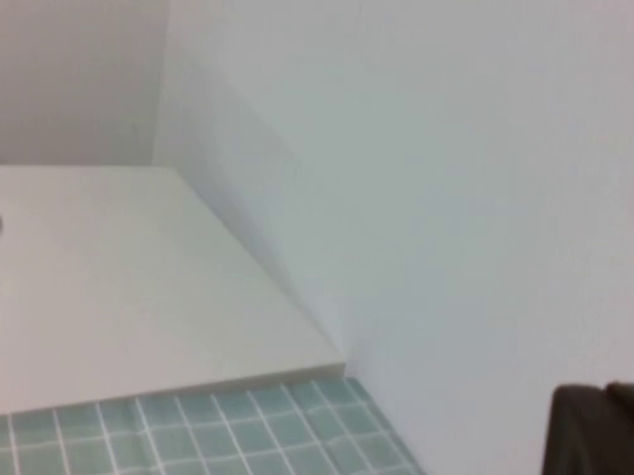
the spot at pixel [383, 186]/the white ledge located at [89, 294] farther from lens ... the white ledge located at [89, 294]
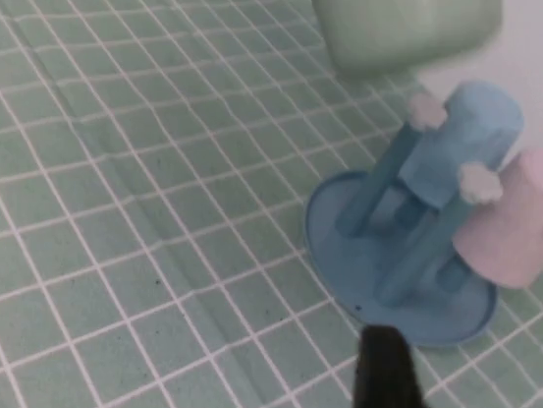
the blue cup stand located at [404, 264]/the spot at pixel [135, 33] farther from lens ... the spot at pixel [135, 33]
